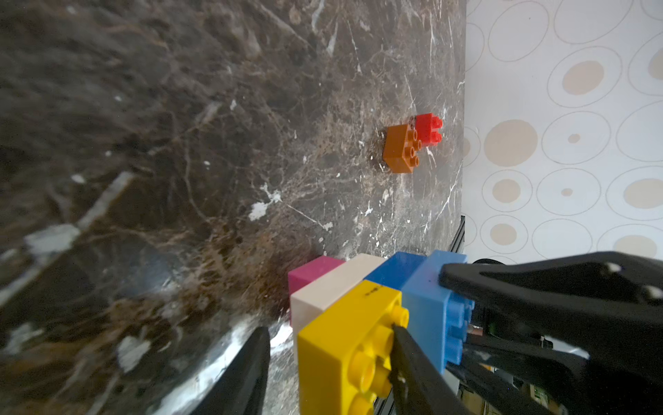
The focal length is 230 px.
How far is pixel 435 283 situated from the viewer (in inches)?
4.30

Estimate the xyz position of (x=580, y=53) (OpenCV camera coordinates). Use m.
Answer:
(0.506, -0.290, 0.465)

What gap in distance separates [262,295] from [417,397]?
76 millimetres

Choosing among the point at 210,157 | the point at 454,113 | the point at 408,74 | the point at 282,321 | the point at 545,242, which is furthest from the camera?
the point at 545,242

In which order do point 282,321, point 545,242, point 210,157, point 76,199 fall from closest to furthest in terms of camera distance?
point 76,199
point 210,157
point 282,321
point 545,242

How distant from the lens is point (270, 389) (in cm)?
12.3

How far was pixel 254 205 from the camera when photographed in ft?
0.357

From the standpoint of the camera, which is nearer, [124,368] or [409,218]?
[124,368]

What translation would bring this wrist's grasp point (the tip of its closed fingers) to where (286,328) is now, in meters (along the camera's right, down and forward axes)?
(-0.024, 0.012, 0.034)

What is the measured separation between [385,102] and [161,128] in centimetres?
18.4

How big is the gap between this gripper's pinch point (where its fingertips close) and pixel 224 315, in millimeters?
46

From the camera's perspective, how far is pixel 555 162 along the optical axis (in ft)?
1.739

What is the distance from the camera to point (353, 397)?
0.076 meters

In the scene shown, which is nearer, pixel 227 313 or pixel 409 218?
pixel 227 313

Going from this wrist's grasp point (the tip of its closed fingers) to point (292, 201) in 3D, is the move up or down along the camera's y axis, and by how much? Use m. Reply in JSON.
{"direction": "up", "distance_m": 0.054}

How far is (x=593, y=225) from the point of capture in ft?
1.713

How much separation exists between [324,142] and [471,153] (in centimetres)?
61.6

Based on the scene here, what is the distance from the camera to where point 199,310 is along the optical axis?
3.59 inches

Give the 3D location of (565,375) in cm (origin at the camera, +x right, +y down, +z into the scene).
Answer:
(11.6, 7.7, 11.4)

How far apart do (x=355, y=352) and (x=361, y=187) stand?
0.127 meters

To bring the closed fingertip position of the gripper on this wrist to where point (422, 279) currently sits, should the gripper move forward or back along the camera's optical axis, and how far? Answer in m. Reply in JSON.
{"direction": "forward", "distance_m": 0.017}

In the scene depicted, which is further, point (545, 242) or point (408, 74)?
point (545, 242)

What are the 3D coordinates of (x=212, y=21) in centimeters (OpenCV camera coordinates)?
(-4.4, -6.7, 8.9)

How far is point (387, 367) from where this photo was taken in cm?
8.6

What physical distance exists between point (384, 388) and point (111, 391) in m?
0.088

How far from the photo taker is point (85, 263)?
0.215 ft

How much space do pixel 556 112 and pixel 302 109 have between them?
0.654 m
